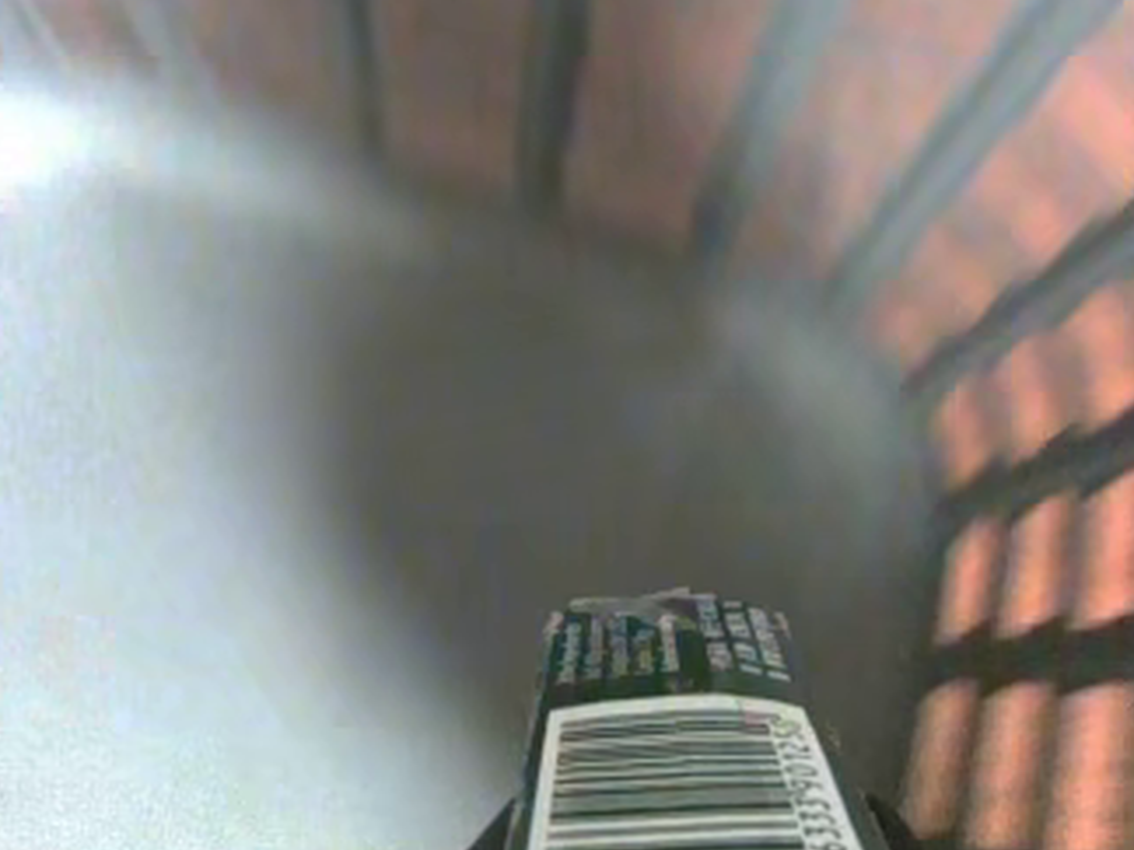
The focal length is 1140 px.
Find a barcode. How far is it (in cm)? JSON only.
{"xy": [694, 848], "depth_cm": 7.3}
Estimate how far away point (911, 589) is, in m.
0.22
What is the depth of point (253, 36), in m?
0.20
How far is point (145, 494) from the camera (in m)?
0.21
